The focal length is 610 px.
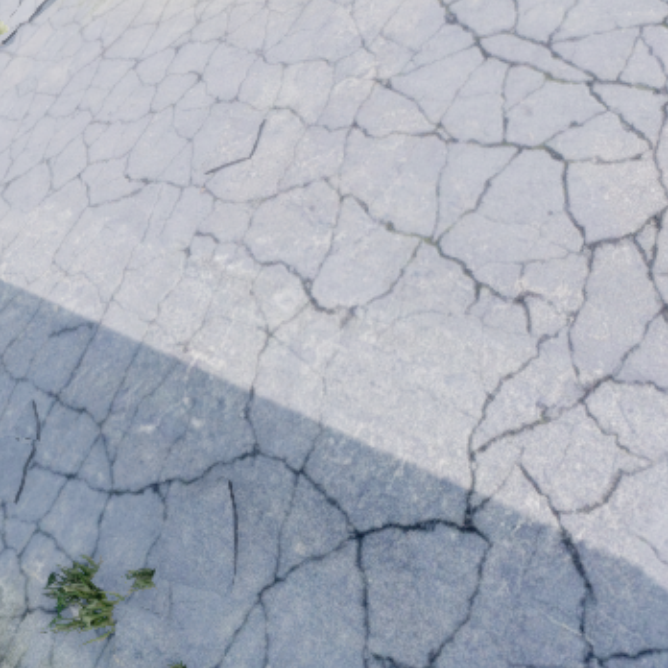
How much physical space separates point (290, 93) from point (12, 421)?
162 inches

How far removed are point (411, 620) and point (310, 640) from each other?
2.12ft

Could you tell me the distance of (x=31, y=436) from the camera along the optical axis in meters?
5.38

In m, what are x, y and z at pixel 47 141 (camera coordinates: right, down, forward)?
(-3.61, -2.44, 7.54)

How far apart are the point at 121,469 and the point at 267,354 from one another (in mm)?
1479

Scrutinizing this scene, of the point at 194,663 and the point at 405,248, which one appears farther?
the point at 405,248

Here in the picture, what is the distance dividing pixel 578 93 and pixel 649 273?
65.7 inches

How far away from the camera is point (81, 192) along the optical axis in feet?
22.1

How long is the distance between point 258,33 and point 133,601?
18.9 ft

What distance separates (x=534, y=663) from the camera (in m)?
3.29

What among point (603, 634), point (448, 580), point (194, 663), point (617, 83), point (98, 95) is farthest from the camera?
point (98, 95)

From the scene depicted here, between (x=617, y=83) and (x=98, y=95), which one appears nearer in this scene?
(x=617, y=83)

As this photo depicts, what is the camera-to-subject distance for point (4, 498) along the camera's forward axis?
205 inches

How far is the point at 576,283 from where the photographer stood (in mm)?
4047

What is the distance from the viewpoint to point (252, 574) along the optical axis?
4.09 m

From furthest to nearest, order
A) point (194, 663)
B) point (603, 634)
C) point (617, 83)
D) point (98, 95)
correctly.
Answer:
1. point (98, 95)
2. point (617, 83)
3. point (194, 663)
4. point (603, 634)

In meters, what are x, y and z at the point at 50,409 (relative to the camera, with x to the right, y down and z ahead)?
(-2.53, 0.66, 5.48)

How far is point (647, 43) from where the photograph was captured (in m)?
4.61

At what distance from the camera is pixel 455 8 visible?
5.61 metres

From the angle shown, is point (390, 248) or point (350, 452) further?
point (390, 248)

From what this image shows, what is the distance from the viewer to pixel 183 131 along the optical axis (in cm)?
648

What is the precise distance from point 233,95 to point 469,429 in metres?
4.45

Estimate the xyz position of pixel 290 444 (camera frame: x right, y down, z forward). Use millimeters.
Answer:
(-309, 767, 4385)
